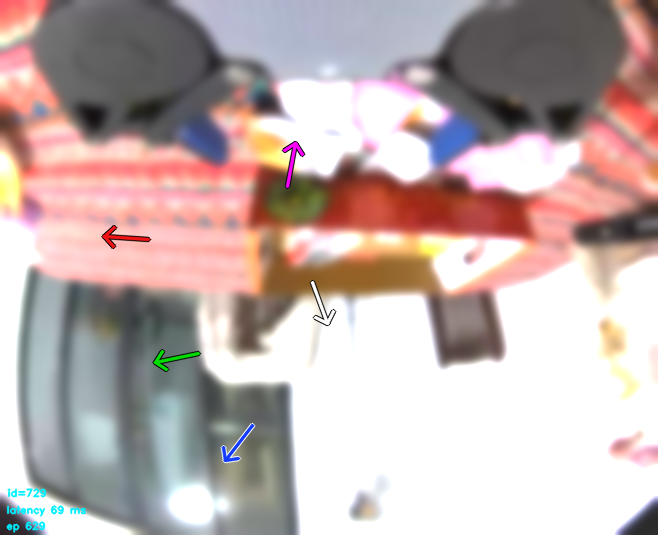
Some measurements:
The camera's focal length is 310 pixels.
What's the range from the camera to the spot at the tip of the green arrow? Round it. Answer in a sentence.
It's roughly 187 centimetres from the lens.

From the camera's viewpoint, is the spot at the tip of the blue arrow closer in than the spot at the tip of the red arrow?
nope

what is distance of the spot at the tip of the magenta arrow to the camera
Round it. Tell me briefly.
Roughly 21 centimetres.

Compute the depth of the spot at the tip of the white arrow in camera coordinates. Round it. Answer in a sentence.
Its depth is about 188 centimetres.

